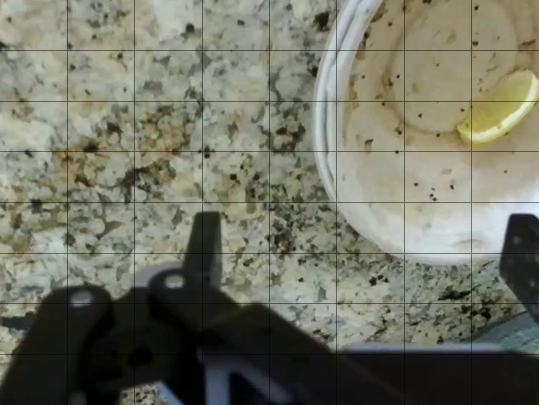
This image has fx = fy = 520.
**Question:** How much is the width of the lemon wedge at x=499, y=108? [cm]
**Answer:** About 2.7 centimeters

